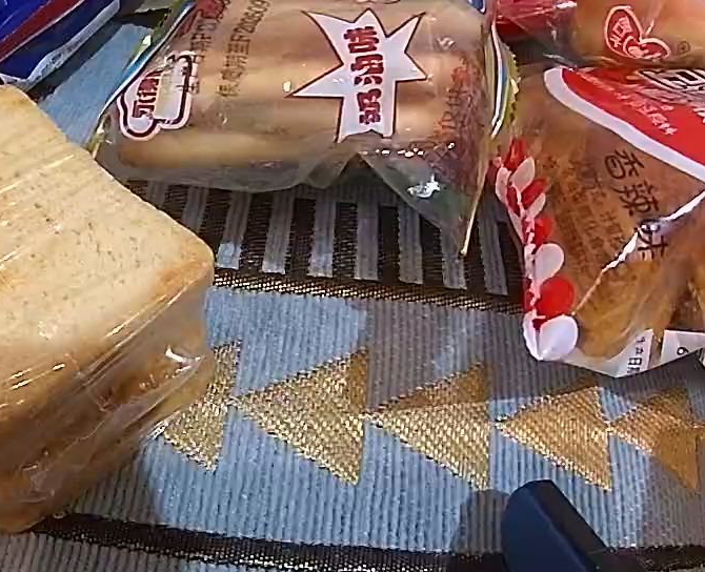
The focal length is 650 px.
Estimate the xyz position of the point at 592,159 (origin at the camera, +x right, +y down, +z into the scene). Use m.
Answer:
(0.049, -0.025, 0.122)

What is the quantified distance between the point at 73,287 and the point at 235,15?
0.221 feet

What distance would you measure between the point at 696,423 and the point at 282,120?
12.0 centimetres

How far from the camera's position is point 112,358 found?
0.10 m

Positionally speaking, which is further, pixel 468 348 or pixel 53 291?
pixel 468 348

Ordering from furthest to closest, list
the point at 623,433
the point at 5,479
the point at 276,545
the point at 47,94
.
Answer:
the point at 47,94 → the point at 623,433 → the point at 276,545 → the point at 5,479

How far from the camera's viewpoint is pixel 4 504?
0.09 meters

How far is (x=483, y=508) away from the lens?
0.12 m

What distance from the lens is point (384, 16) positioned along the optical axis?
0.413 feet

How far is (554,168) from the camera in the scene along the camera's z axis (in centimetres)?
12.7

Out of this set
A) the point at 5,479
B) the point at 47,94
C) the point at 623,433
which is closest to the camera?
the point at 5,479

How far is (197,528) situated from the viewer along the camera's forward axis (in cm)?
10.9

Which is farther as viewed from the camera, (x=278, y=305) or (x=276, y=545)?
(x=278, y=305)

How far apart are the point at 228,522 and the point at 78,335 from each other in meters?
0.04

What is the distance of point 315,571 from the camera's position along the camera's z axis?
4.23 inches

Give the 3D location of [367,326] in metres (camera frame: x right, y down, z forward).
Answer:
(0.003, 0.009, 0.143)

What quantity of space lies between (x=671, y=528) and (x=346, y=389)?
0.08 m

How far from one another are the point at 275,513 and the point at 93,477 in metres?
0.03

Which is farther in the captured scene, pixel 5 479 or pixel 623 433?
pixel 623 433

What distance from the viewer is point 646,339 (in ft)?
0.40

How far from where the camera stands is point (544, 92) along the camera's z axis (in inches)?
5.30

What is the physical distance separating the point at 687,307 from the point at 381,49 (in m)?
0.08

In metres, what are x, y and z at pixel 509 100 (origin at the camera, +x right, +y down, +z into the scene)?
(0.035, -0.040, 0.134)
